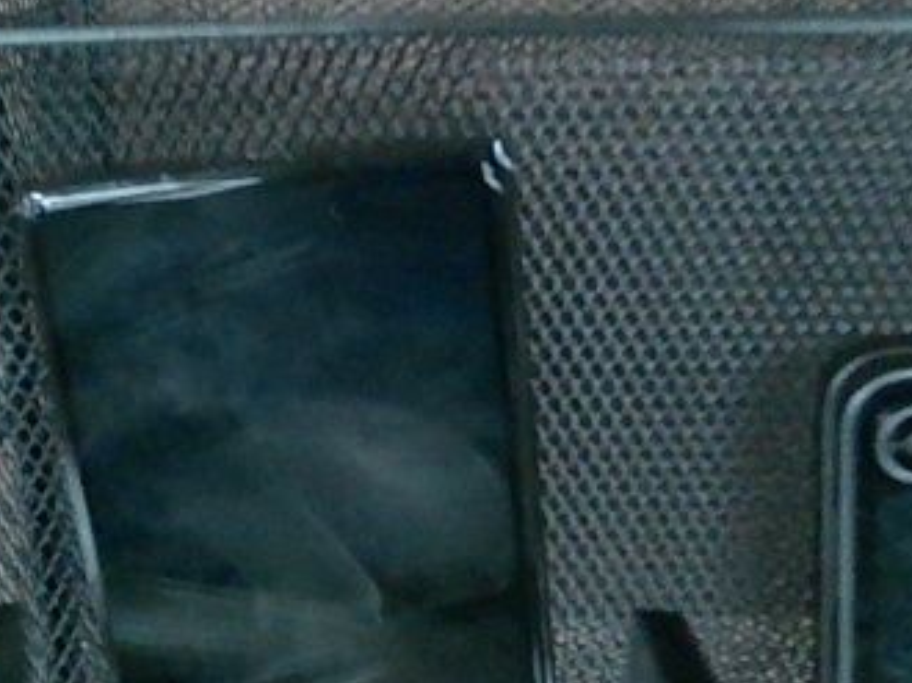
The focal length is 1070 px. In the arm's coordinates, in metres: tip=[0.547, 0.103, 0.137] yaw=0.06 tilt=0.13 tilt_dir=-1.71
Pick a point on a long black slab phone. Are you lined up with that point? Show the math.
Long black slab phone: at (288, 496)
Where the gripper would land: (340, 617)
Gap right in the image: about -0.008 m
Gap up in the image: about 0.022 m
Image right, in the arm's axes = (cos(yaw), sin(yaw)) = (cos(0.06), sin(0.06)) = (0.998, 0.060)
Image up, in the arm's axes = (-sin(yaw), cos(yaw)) = (-0.060, 0.998)
Move = gap right * image right + gap up * image up = -0.008 * (0.998, 0.060) + 0.022 * (-0.060, 0.998) = (-0.009, 0.021) m
Target = tip + move = (0.547, 0.103) + (-0.009, 0.021) = (0.538, 0.124) m
Length of the move = sqrt((-0.009)^2 + 0.021^2) = 0.023 m
Lined up (within 0.02 m)? 0.023 >= 0.02, so no
